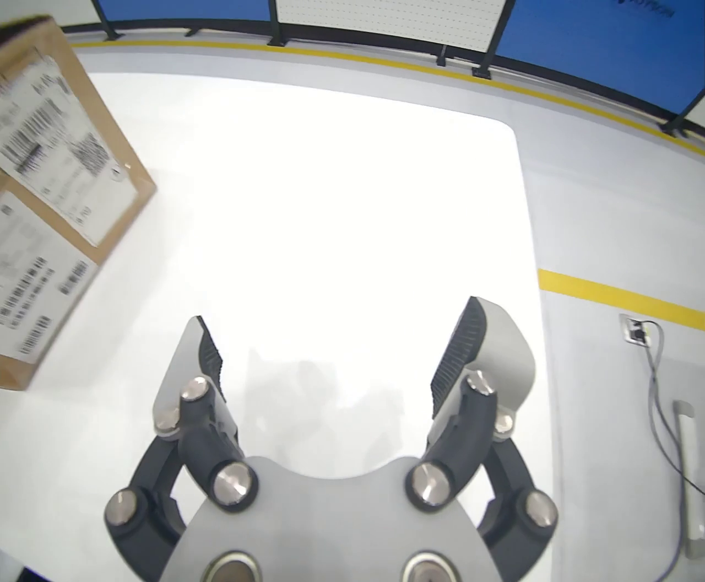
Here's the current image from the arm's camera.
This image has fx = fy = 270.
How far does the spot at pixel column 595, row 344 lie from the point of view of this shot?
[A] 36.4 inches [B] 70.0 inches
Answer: [A]
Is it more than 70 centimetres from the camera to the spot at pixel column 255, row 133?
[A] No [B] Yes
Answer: [A]
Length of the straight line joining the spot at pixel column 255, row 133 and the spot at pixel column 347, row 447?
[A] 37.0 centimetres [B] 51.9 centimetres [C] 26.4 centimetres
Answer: [A]
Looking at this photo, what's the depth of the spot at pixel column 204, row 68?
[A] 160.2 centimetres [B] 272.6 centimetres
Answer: [A]
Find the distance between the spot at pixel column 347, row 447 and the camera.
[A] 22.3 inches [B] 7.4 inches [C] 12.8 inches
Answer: [B]
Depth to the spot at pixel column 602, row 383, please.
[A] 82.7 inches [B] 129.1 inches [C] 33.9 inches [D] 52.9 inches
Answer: [C]
